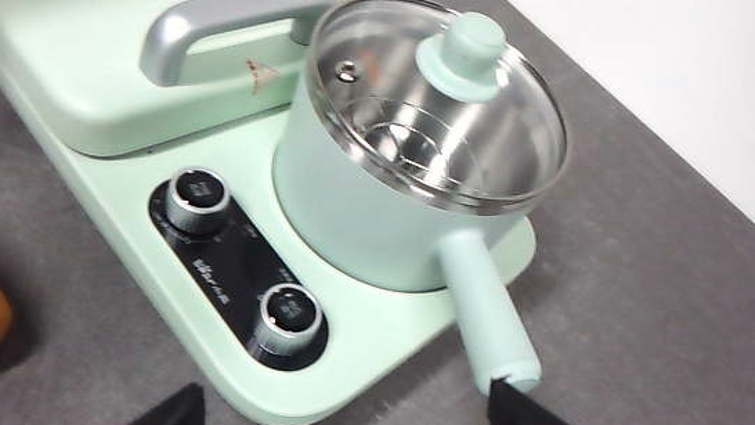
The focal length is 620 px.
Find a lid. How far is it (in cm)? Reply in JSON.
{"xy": [400, 82], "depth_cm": 38.8}
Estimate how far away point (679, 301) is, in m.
0.549
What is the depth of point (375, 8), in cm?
36.4
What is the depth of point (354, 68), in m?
0.372
